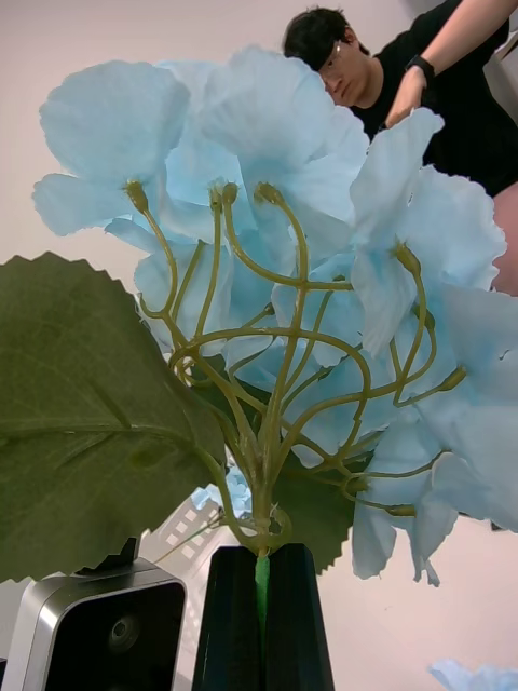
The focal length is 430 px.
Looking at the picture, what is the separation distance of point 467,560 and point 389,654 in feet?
0.381

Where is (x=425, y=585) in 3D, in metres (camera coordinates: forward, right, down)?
(0.419, 0.172, 0.239)

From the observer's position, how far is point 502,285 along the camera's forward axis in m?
1.077

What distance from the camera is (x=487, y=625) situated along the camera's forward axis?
356 mm

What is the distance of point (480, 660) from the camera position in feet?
1.121

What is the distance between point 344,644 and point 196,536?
36.1cm

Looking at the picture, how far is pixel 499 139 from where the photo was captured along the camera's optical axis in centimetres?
118.8

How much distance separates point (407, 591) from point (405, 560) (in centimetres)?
3.3

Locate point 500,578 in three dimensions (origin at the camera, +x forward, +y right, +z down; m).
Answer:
(0.374, 0.220, 0.207)

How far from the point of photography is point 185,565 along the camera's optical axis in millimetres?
732

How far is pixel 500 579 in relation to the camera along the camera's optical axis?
0.374 metres

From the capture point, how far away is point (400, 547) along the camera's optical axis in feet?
1.547

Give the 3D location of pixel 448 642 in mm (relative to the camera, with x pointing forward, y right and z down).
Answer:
(367, 171, 259)

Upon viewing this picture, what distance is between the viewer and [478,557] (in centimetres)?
40.1

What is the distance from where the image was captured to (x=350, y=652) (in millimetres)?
425
